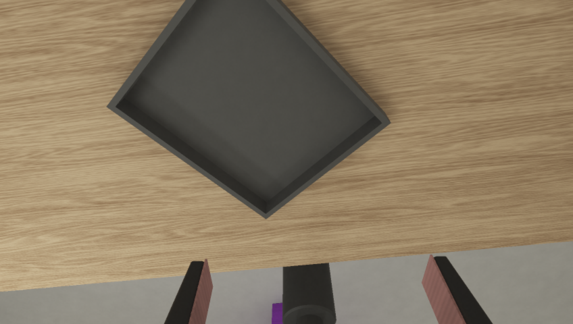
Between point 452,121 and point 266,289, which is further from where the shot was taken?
point 266,289
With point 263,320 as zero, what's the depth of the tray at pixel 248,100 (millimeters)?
approx. -1295 mm
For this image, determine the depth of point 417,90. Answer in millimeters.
approx. 346 mm
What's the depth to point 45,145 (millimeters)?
approx. 384 mm
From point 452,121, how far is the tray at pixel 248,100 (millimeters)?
approx. 225 mm
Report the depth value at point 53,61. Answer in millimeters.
approx. 330 mm
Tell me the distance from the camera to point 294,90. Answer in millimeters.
approx. 343 mm
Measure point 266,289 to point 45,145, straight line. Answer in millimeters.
approx. 1283 mm
